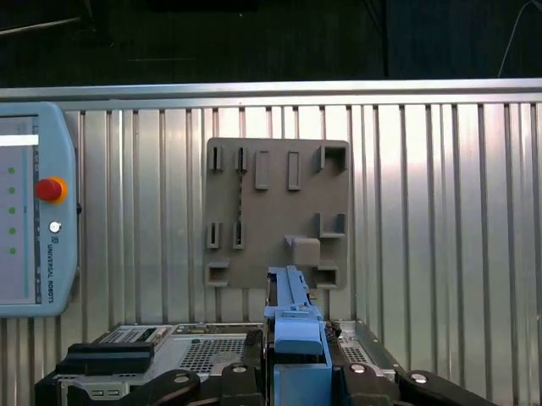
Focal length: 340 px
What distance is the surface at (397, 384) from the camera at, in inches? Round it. 4 inches
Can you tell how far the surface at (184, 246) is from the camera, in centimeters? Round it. 49 centimeters
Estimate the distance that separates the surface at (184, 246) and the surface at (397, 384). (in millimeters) 415 millimeters
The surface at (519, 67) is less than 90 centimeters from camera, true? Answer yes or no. no
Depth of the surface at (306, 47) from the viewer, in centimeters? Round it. 133 centimeters
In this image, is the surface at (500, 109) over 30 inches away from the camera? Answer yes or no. no
